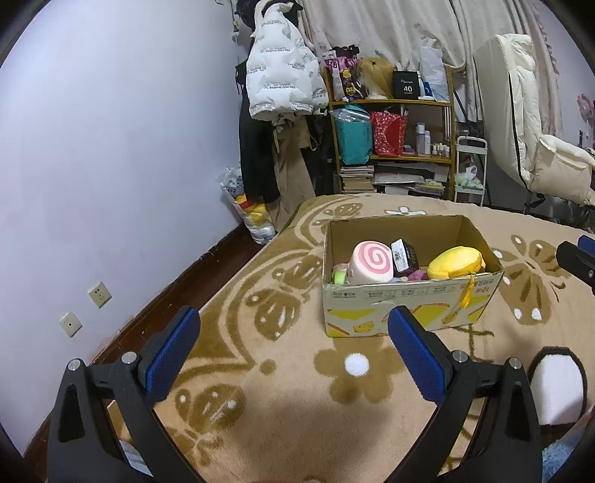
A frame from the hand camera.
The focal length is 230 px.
Input: Tell me which of point (189, 251) and point (372, 368) sits nearer to the lens.
Output: Point (372, 368), by the look of it.
Input: Along the viewing direction, how far away is point (385, 152)? [cm]
Output: It's about 112cm away.
Input: Which one is farther, camera-wise: point (414, 344) or point (393, 419)?
Output: Point (393, 419) is the farther one.
Input: Judge whether point (384, 168) lies more than 300cm away from the camera. True or false?
Output: false
Input: What depth does the camera see point (231, 101) at? [cm]
Output: I'd estimate 118cm.
